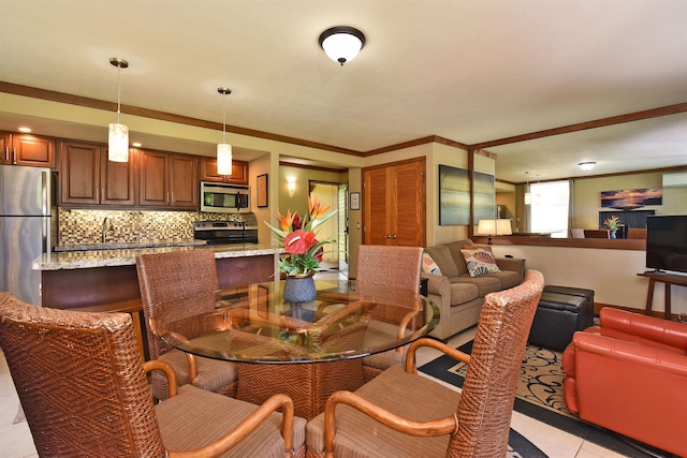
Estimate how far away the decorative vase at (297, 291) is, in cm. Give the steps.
Opposite edges: (283, 290), (316, 290)
Real size ≈ 17.9 cm
Apparent size = 316 − 283 = 33 px
Focal length ≈ 320 px
Distance = focal length × real size / apparent size = 320 × 17.9 / 33 = 173.6 cm
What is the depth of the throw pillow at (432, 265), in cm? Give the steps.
Opposite edges: (424, 252), (441, 275)
Real size ≈ 31.5 cm
Apparent size = √((441 − 424)² + (275 − 252)²) = 29 px
Distance = focal length × real size / apparent size = 320 × 31.5 / 29 = 347.6 cm
